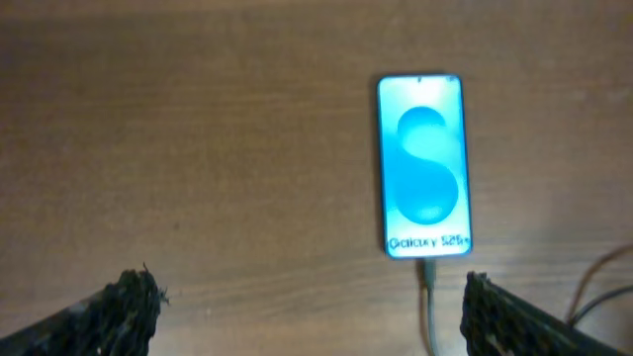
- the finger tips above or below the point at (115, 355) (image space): above
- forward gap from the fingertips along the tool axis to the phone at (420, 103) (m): 0.209
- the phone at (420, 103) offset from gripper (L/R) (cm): 9.0 right
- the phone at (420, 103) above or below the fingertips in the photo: above
